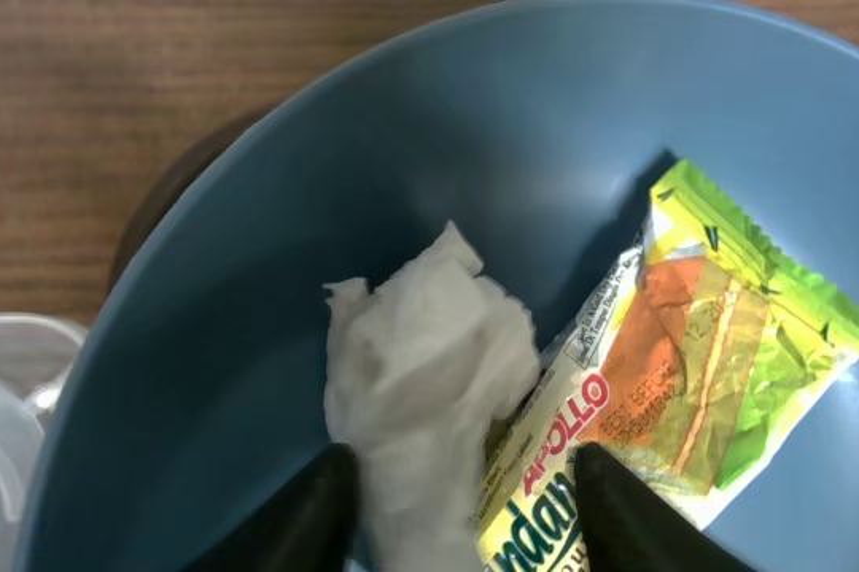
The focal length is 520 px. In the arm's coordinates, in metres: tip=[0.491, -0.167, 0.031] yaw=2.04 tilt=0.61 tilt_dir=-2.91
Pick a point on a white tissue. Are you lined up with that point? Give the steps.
White tissue: pixel (431, 351)
Going straight down, the gripper lands at: (452, 468)
Offset right in the image ≈ -0.004 m
Offset up in the image ≈ 0.021 m
Image right, in the arm's axes = (cos(yaw), sin(yaw)) = (cos(2.04), sin(2.04)) = (-0.452, 0.892)
Image up, in the arm's axes = (-sin(yaw), cos(yaw)) = (-0.892, -0.452)
Move = offset right × image right + offset up × image up = -0.004 × (-0.452, 0.892) + 0.021 × (-0.892, -0.452) = (-0.017, -0.013) m
New position = tip + move = (0.491, -0.167) + (-0.017, -0.013) = (0.474, -0.180) m
Length of the move = √((-0.017)² + (-0.013)²) = 0.021 m
Lined up (within 0.02 m)? 0.021 ≥ 0.02, so no
